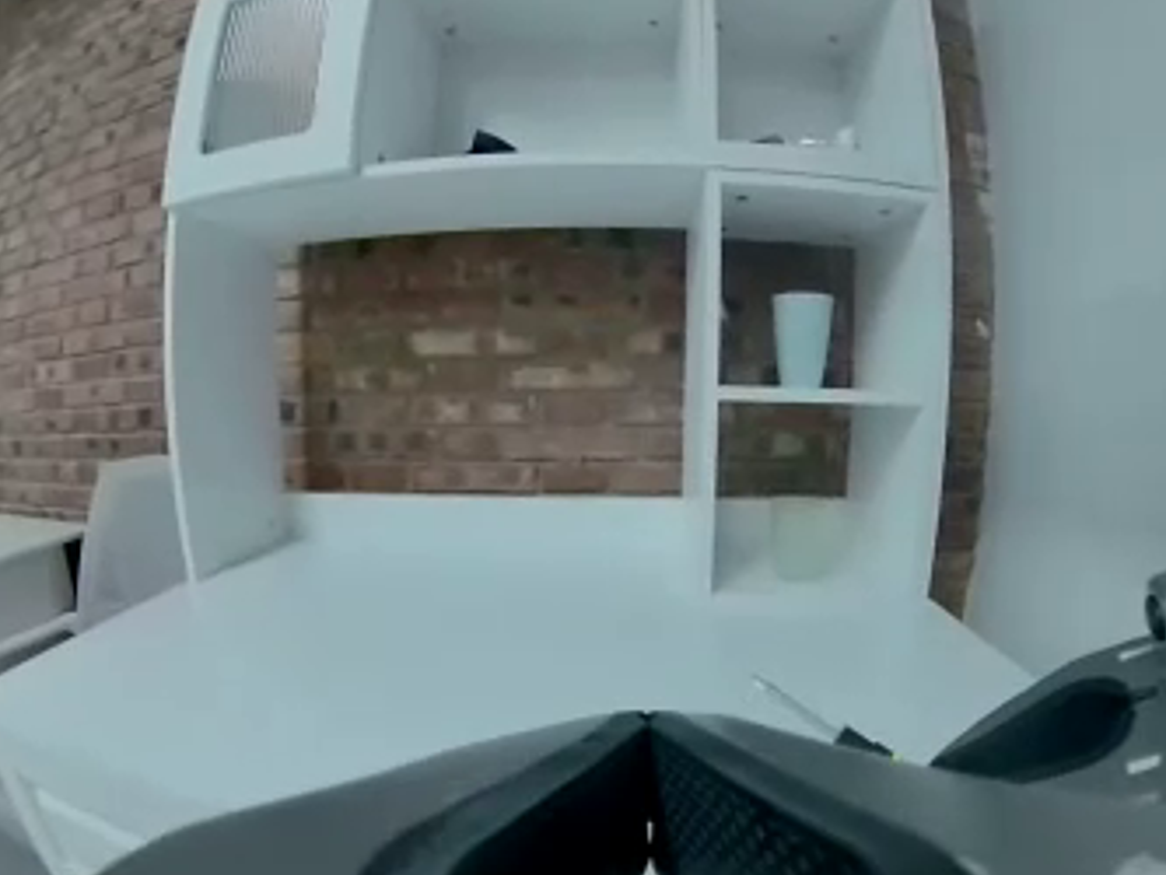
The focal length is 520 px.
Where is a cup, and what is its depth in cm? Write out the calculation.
Position in the image: (803, 334)
Edge pixels: (801, 292), (801, 390)
Apparent span = 390 - 292 = 98 px
Real span: about 13.0 cm
Distance = focal length * real span / apparent span = 520 * 13.0 / 98 = 69.0 cm
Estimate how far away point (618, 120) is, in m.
0.756
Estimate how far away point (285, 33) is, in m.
0.482
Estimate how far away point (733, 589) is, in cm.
65.6
